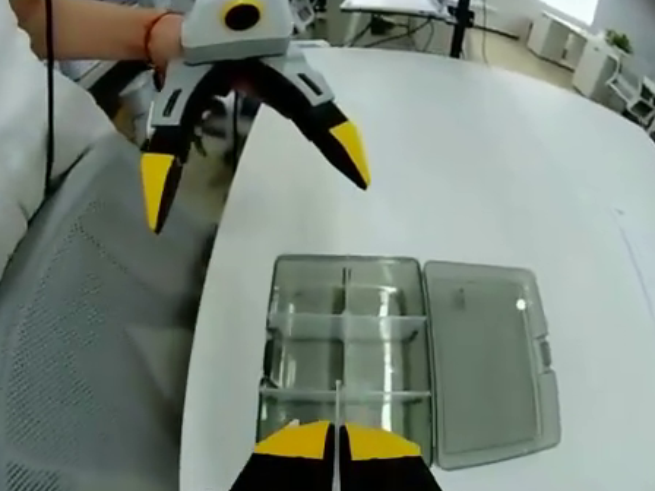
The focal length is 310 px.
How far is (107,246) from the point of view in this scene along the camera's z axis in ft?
0.73

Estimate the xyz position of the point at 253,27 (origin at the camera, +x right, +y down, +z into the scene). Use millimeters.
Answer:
(-51, -152, 169)

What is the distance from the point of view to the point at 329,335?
9.63 inches

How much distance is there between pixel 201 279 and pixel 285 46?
0.24 meters

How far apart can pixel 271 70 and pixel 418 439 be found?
0.959 feet

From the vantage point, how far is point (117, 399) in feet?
0.62

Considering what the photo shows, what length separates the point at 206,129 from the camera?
1112 mm

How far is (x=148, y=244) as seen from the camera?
25.9 cm

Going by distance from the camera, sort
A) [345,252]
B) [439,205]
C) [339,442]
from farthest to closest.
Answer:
[439,205]
[345,252]
[339,442]

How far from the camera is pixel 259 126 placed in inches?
17.17

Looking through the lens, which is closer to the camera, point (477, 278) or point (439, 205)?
point (477, 278)

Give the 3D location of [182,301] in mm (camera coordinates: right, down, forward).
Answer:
(-147, 53, 284)

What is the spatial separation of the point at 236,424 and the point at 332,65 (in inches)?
25.16

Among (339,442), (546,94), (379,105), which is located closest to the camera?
(339,442)

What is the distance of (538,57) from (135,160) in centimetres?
498.8

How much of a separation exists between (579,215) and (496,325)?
0.26 meters

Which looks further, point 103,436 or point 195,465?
point 195,465

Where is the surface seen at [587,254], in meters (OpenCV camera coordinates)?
(0.329, -0.001, 0.292)

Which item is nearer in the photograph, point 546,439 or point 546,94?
point 546,439

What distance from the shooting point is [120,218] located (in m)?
0.23

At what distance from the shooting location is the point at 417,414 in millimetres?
195

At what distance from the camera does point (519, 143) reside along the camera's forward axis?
41.5cm

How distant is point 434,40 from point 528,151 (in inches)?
92.70
